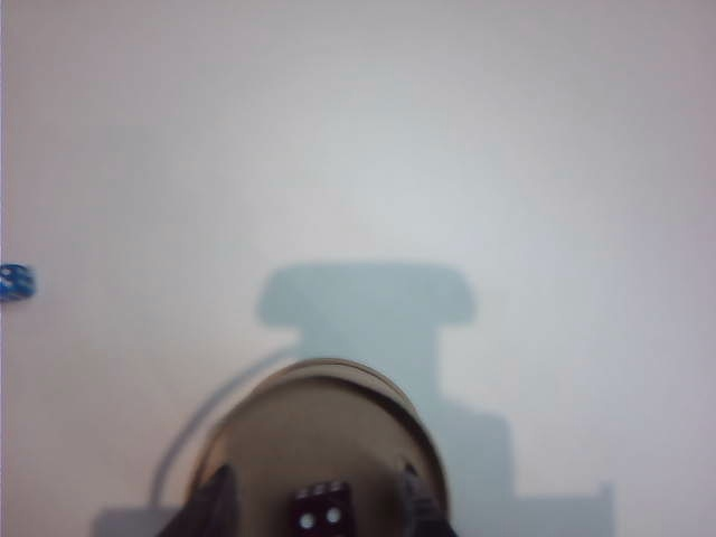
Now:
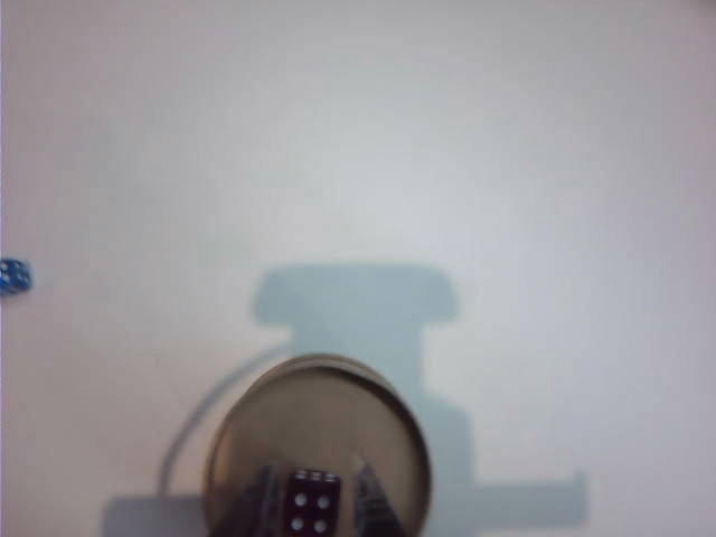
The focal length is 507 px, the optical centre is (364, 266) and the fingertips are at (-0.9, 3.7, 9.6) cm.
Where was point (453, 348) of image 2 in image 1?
[470, 353]
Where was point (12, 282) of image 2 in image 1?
[14, 288]
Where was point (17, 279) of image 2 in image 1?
[19, 284]
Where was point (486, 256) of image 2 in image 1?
[504, 258]
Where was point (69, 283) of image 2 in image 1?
[73, 289]
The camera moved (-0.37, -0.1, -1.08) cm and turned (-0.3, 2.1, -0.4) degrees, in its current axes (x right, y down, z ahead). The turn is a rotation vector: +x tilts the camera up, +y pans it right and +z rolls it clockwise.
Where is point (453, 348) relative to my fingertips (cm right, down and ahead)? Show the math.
In image 1: (470, 353)
Lens distortion: small
Without the rotation = (470, 353) rotated by (0.3, -2.1, 0.4) degrees = (450, 350)
Parallax in x = 450 − 453 = -3 px, too small to triangulate
Depth ≈ 22.3 cm
Right of the camera = (x − centre x) × depth ÷ focal length = (453 − 364) × 22.3 ÷ 507 = 3.9 cm
Down from the camera = (y − centre y) × depth ÷ focal length = (348 − 266) × 22.3 ÷ 507 = 3.6 cm
Offset = (right, down, depth) − fingertips = (3.9, 3.6, 22.3) − (-0.9, 3.7, 9.6) = (4.8, -0.1, 12.7) cm
Between the fingers? no
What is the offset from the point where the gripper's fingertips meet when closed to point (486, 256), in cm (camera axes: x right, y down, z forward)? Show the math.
In image 1: (504, 258)
Lens distortion: small
Without the rotation = (504, 258) rotated by (0.3, -2.1, 0.4) degrees = (484, 256)
Parallax in x = 484 − 486 = -2 px, too small to triangulate
Depth ≈ 23.4 cm
Right of the camera = (x − centre x) × depth ÷ focal length = (486 − 364) × 23.4 ÷ 507 = 5.6 cm
Down from the camera = (y − centre y) × depth ÷ focal length = (256 − 266) × 23.4 ÷ 507 = -0.5 cm
Offset = (right, down, depth) − fingertips = (5.6, -0.5, 23.4) − (-0.9, 3.7, 9.6) = (6.5, -4.2, 13.8) cm
Between the fingers? no
